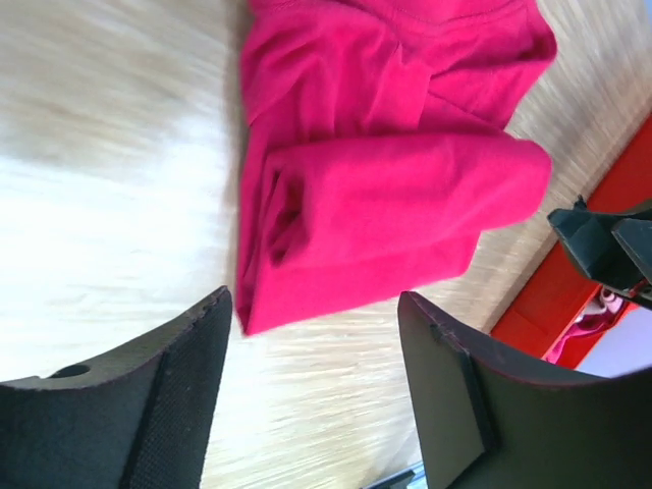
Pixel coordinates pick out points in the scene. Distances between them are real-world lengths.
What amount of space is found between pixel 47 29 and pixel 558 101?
0.385 metres

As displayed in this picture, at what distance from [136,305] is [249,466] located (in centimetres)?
24.9

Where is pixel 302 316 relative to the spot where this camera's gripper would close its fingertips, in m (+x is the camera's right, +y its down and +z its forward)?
(-0.013, 0.028, 0.117)

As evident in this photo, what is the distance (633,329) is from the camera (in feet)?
2.335

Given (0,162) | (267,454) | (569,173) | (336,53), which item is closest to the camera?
(0,162)

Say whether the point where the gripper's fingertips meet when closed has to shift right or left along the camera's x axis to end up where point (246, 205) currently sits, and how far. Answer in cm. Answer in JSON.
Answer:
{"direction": "left", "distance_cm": 4.1}

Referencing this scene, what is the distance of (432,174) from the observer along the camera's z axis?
23.2 centimetres

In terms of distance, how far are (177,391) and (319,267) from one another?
15.9 centimetres

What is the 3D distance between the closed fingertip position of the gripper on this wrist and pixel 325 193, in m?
0.062

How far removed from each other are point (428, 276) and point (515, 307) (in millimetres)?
312

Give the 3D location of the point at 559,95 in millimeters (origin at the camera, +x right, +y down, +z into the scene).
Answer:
(210, -137, 357)

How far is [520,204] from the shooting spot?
284 mm

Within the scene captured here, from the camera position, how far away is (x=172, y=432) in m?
0.089

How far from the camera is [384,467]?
644 mm

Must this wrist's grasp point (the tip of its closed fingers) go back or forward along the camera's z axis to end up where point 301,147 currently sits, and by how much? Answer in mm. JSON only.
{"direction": "forward", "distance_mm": 47}

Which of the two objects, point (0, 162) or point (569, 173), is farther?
point (569, 173)

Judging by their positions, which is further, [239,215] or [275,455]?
[275,455]

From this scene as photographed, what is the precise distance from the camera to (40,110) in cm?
15.1

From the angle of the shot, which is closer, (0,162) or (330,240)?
(0,162)

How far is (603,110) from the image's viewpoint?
1.387 ft

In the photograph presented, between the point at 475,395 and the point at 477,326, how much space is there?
0.499m

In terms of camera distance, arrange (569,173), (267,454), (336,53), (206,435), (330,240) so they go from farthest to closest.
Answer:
1. (569,173)
2. (267,454)
3. (330,240)
4. (336,53)
5. (206,435)

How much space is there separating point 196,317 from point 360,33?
0.151 metres

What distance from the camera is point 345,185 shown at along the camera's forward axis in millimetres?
199

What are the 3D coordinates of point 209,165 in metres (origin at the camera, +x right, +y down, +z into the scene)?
(-0.060, -0.041, 0.202)

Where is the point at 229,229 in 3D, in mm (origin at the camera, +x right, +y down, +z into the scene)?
(-56, -10, 229)

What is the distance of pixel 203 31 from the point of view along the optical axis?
16.8 centimetres
